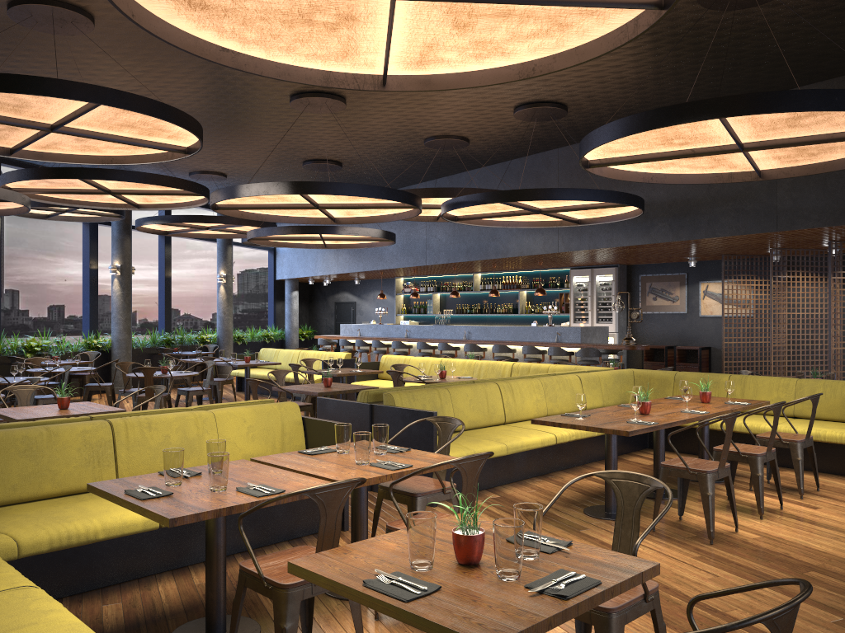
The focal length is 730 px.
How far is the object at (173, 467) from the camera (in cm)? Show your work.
Endpoints: (173, 447), (173, 486)
Real span ≈ 19.2 cm
Span in the image = 486 - 447 = 39 px
Distance = focal length * real span / span in the image = 730 * 19.2 / 39 = 359.4 cm
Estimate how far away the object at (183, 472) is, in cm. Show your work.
Endpoints: (158, 473), (201, 473)
Real span ≈ 22.5 cm
Span in the image = 201 - 158 = 43 px
Distance = focal length * real span / span in the image = 730 * 22.5 / 43 = 382.0 cm
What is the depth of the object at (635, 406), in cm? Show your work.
Endpoints: (632, 391), (635, 419)
Real span ≈ 23.2 cm
Span in the image = sqrt((635 - 632)^2 + (419 - 391)^2) = 28 px
Distance = focal length * real span / span in the image = 730 * 23.2 / 28 = 604.9 cm
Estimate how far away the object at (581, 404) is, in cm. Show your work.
Endpoints: (579, 393), (583, 419)
Real span ≈ 21.5 cm
Span in the image = sqrt((583 - 579)^2 + (419 - 393)^2) = 26 px
Distance = focal length * real span / span in the image = 730 * 21.5 / 26 = 603.7 cm
